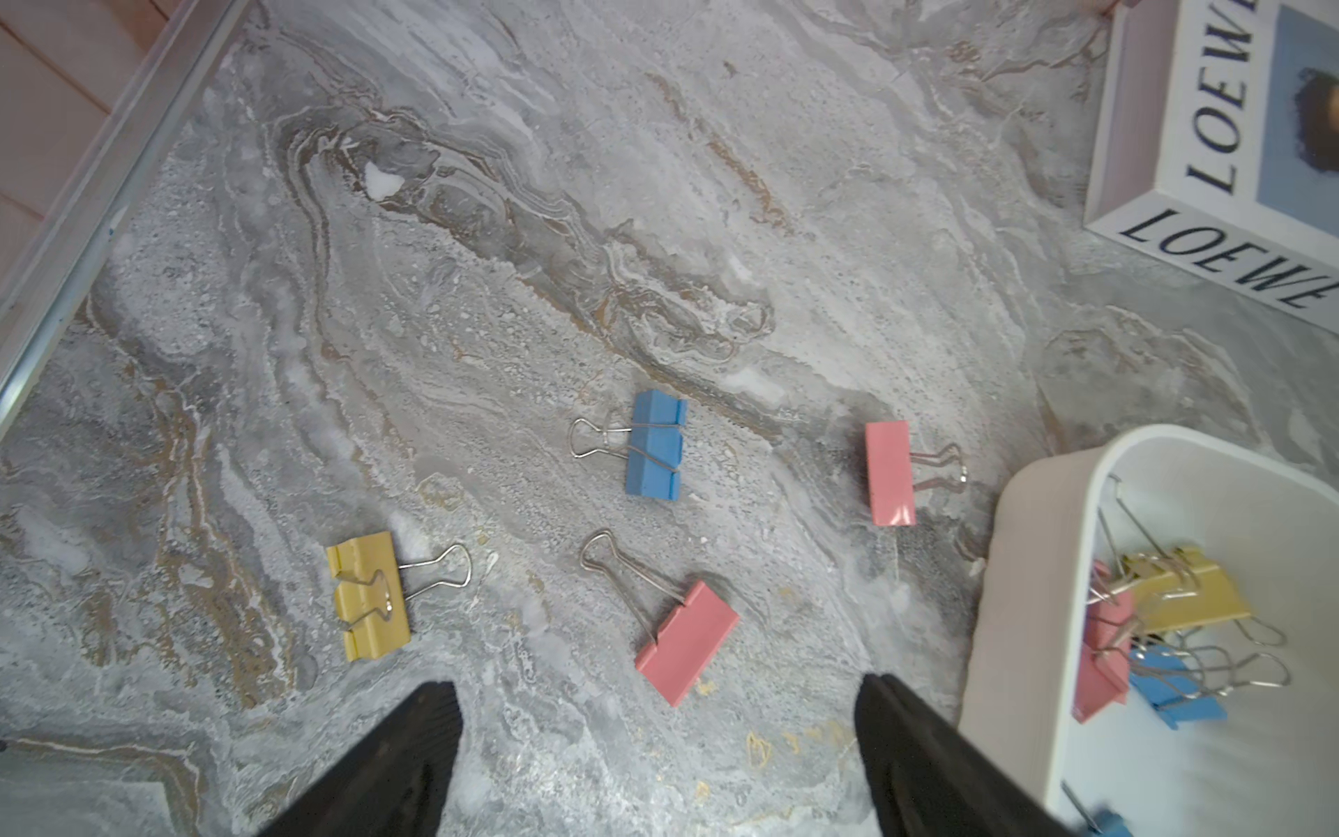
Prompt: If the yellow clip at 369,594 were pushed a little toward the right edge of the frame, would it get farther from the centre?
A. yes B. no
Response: B

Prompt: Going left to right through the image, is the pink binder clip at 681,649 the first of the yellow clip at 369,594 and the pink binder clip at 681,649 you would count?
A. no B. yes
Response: A

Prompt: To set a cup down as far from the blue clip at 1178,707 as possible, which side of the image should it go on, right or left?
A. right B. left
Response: B

